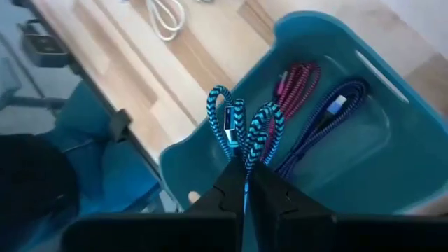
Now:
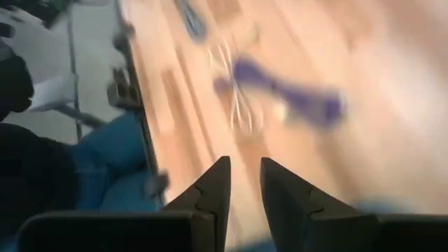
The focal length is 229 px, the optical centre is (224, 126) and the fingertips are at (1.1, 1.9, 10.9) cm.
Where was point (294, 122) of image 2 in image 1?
out of view
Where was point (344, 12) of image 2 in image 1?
out of view
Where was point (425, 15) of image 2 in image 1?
out of view
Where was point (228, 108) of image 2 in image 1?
[146, 13]
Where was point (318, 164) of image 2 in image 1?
[245, 27]
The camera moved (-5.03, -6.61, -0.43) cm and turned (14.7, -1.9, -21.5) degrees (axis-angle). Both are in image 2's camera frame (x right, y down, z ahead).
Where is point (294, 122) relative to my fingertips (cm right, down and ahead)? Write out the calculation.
Match in image 1: out of view, so can't triangulate
Depth by eye ≈ 27.8 cm
Right of the camera = (x - centre x) * depth / focal length = (294 - 224) * 27.8 / 229 = 8.5 cm
Down from the camera = (y - centre y) * depth / focal length = (122 - 126) * 27.8 / 229 = -0.5 cm
Offset = (right, down, depth) - fingertips = (8.5, -0.5, 27.8) - (1.1, 1.9, 10.9) = (7.4, -2.4, 16.9) cm
Is that point where the fingertips would close? no
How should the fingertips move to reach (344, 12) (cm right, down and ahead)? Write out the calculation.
Match in image 1: out of view, so can't triangulate
Depth by eye ≈ 27.2 cm
Right of the camera ≈ 14.5 cm
Down from the camera ≈ -13.6 cm
Offset = (right, down, depth) - fingertips = (14.5, -13.6, 27.2) - (1.1, 1.9, 10.9) = (13.4, -15.5, 16.3) cm
Is that point where the fingertips would close? no
